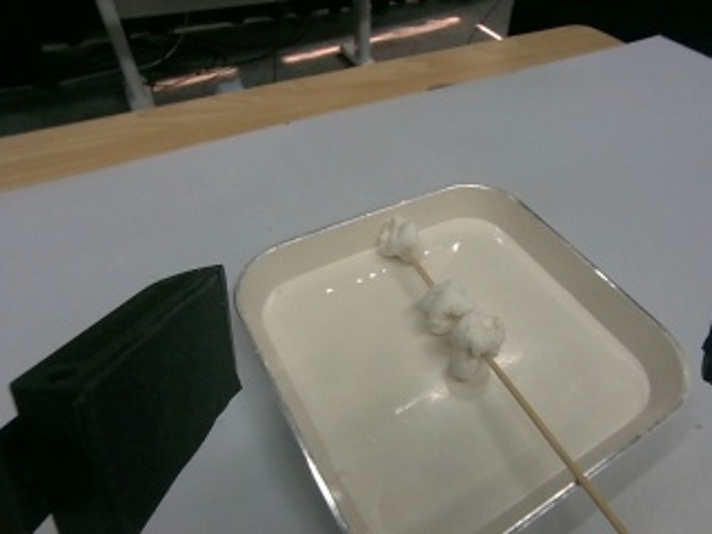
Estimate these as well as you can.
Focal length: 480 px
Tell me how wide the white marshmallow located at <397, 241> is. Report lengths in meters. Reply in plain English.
Measured across, the white marshmallow located at <397, 241> comes to 0.021 m.

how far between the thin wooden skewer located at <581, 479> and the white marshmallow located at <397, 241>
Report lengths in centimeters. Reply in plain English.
distance from the thin wooden skewer located at <581, 479> to the white marshmallow located at <397, 241> is roughly 13.8 cm

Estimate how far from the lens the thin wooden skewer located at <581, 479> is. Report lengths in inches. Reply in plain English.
The camera sees the thin wooden skewer located at <581, 479> at a depth of 6.4 in.

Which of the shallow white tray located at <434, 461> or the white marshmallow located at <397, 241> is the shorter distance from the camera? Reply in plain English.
Between the shallow white tray located at <434, 461> and the white marshmallow located at <397, 241>, the one closer to the camera is the shallow white tray.

